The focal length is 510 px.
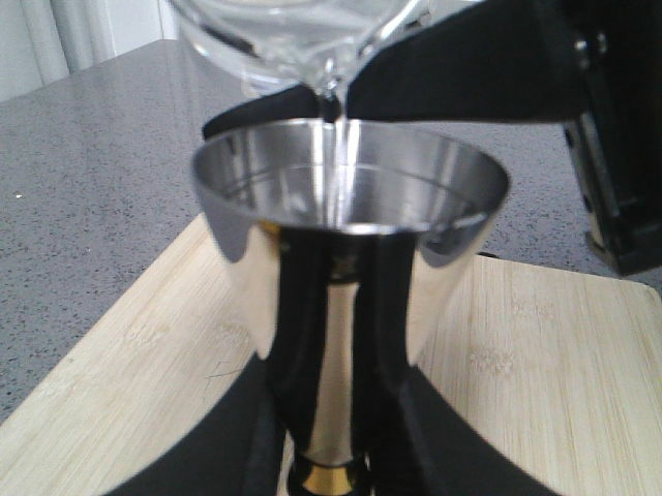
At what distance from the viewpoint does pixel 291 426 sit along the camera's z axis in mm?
85

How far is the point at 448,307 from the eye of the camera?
0.877 ft

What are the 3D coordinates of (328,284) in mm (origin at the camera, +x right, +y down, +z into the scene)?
(0, 7, 61)

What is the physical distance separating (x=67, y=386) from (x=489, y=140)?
0.421 meters

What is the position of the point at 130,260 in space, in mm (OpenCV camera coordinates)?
(-126, 21, 322)

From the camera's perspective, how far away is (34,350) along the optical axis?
0.257 meters

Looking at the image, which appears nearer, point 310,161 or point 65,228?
point 310,161

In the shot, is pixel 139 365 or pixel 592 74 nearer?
pixel 592 74

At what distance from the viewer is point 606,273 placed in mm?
328

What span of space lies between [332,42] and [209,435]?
8.3 centimetres

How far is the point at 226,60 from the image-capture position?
0.110 meters

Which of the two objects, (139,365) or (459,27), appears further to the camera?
(139,365)

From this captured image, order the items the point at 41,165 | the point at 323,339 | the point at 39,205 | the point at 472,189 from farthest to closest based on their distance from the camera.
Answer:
the point at 41,165, the point at 39,205, the point at 472,189, the point at 323,339

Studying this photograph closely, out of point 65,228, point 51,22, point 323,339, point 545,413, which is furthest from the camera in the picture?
point 51,22

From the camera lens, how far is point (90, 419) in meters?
0.206

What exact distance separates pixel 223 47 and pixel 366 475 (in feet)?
0.305

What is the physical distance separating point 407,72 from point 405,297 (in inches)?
1.84

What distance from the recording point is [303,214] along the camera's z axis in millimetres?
112

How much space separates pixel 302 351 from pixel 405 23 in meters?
0.095

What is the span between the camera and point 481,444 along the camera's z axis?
0.220ft

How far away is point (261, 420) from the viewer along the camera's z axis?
73 millimetres

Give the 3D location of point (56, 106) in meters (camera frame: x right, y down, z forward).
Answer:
(-0.286, -0.125, 0.535)

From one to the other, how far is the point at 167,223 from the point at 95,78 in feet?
1.170
